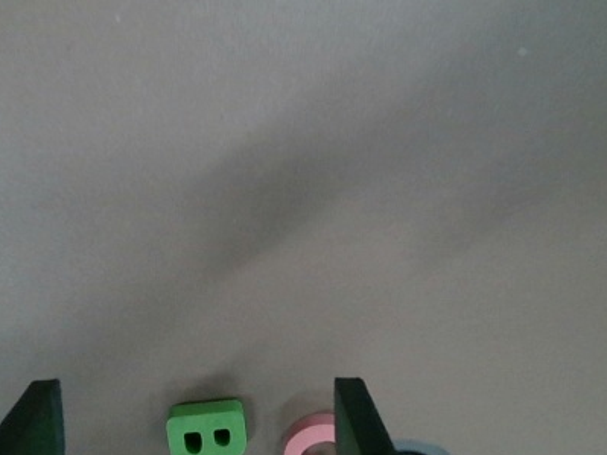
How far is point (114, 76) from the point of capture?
0.21 meters

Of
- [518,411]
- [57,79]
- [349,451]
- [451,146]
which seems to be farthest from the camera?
[518,411]

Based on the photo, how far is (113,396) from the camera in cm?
23.8

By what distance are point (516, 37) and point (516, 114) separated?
0.094 feet

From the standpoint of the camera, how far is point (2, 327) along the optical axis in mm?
225

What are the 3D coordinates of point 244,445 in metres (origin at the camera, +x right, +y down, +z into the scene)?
(-0.024, 0.087, 0.240)

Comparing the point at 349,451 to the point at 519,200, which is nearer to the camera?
the point at 349,451

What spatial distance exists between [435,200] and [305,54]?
7.5 centimetres

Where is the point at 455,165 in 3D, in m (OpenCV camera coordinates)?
(0.057, -0.024, 0.231)

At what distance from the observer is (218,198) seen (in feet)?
0.73

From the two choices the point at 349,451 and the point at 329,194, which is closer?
the point at 349,451

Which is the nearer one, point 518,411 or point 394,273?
point 394,273

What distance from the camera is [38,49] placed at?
201 millimetres

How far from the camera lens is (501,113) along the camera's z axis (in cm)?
22.8

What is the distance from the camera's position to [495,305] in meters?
0.25

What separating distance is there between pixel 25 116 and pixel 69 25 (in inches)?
1.48

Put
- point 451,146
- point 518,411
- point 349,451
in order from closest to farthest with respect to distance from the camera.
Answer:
1. point 349,451
2. point 451,146
3. point 518,411

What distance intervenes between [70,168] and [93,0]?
2.44 inches

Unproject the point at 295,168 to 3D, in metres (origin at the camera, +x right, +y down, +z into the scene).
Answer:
(-0.003, -0.023, 0.224)

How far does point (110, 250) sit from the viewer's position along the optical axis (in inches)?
8.77

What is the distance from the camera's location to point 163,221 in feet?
0.73

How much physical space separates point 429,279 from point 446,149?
5.2 centimetres

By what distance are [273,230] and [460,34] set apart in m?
0.10
